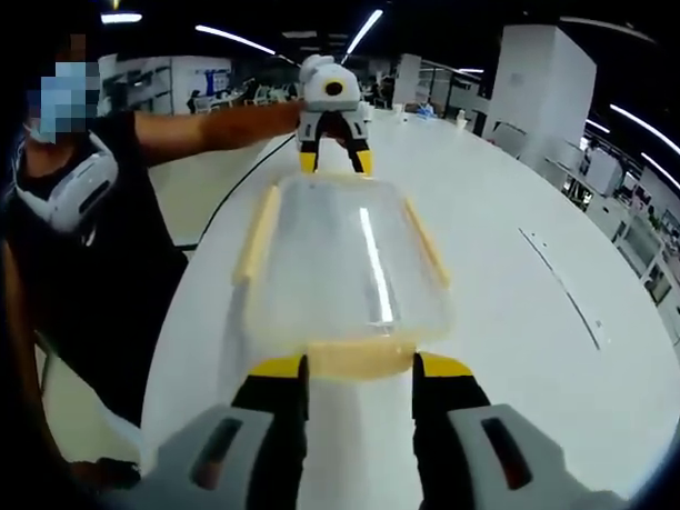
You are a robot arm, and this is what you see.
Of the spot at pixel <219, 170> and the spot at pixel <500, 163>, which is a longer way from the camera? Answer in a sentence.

The spot at pixel <219, 170> is further.

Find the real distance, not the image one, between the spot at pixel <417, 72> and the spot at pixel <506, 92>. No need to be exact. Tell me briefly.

Around 14 ft, point to point.

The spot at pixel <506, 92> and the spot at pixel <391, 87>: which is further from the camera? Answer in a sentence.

The spot at pixel <391, 87> is the farther one.

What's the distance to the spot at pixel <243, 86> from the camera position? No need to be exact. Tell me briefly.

About 15 ft.

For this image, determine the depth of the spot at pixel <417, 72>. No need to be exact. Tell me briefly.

Looks like 16 ft.

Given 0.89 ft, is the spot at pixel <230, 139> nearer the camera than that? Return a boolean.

false

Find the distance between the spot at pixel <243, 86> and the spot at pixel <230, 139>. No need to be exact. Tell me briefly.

Somewhere around 21 ft.

